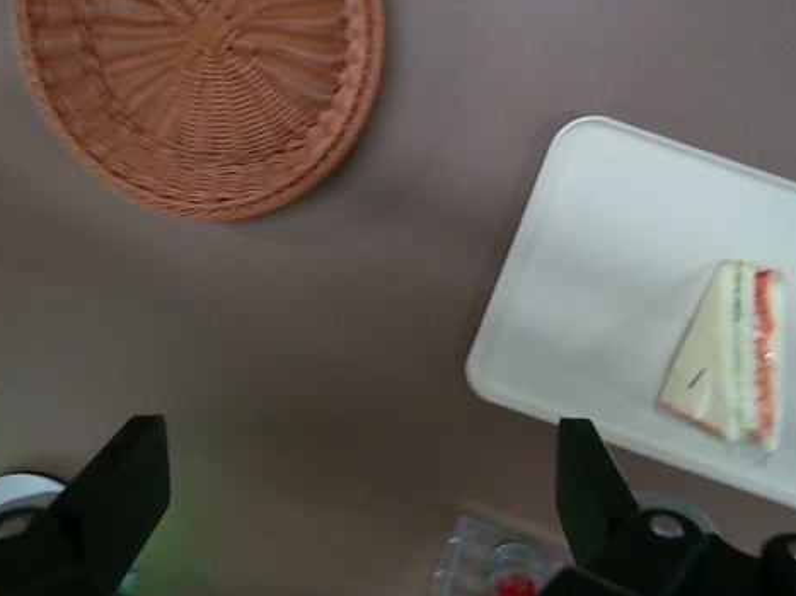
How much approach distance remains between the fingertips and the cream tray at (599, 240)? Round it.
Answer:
39 cm.
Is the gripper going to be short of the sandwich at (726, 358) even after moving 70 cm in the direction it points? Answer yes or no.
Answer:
No.
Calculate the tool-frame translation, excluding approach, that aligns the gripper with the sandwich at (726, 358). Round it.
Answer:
Right 25 cm / down 11 cm.
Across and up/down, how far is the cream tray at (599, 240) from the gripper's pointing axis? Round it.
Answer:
Right 17 cm / down 4 cm.
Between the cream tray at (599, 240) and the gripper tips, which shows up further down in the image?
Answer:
The gripper tips.
